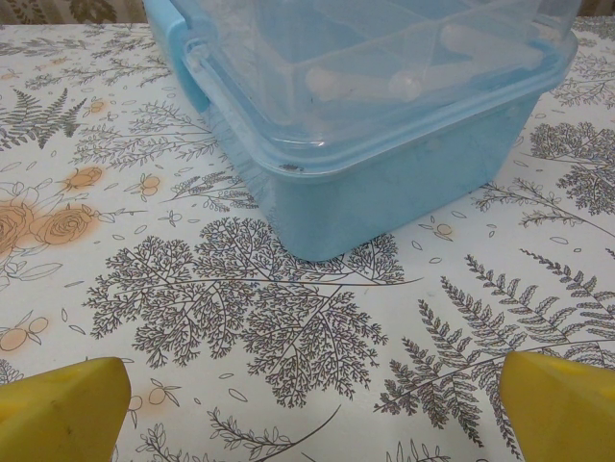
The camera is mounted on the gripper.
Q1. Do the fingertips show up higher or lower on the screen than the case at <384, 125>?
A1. lower

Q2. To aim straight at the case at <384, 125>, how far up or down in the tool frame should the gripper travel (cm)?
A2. up by 4.8 centimetres

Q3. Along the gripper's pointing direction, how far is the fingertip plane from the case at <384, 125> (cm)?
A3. 7.2 centimetres

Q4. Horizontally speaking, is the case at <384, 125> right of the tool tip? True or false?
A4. true

